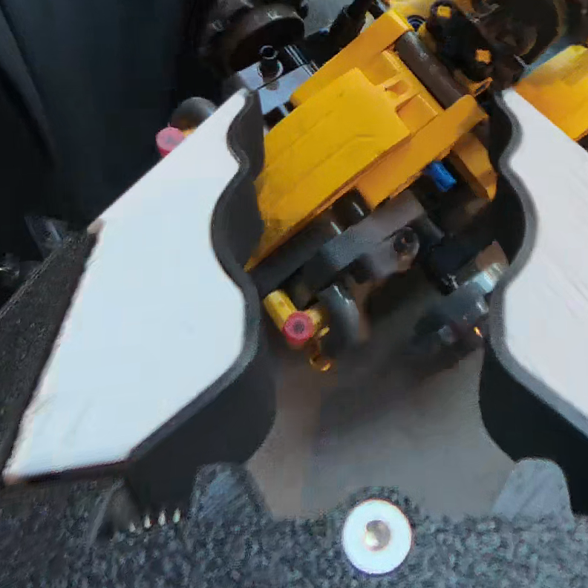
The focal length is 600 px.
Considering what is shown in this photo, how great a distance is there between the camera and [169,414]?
0.239 feet

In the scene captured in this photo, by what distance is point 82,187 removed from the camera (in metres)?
0.32

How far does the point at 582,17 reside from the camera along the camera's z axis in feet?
0.40

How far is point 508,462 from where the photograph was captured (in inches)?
7.19

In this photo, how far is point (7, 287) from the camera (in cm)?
24.4

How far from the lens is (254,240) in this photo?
0.393 feet

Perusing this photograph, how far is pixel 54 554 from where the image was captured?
0.211 ft
